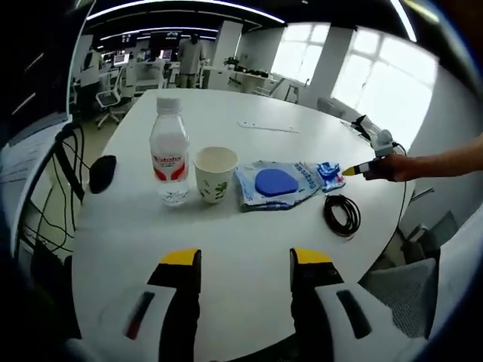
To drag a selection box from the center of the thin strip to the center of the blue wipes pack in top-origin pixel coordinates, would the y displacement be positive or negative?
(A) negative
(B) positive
(B) positive

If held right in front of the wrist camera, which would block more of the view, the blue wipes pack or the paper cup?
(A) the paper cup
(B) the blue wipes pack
(B) the blue wipes pack

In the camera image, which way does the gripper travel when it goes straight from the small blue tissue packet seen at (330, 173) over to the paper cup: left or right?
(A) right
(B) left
(B) left

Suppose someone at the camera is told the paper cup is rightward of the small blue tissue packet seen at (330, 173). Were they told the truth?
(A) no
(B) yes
(A) no

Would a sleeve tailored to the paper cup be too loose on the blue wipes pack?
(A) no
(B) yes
(A) no

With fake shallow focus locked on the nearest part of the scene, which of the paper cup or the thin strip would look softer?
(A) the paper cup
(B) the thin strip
(B) the thin strip

